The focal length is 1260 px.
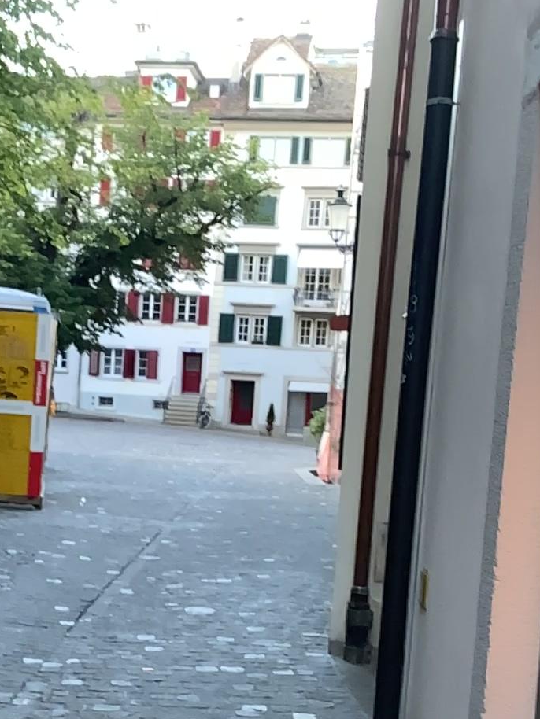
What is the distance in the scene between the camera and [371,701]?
187 inches

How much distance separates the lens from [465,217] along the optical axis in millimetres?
4115

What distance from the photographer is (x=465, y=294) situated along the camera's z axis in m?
4.00

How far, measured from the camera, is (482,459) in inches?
141
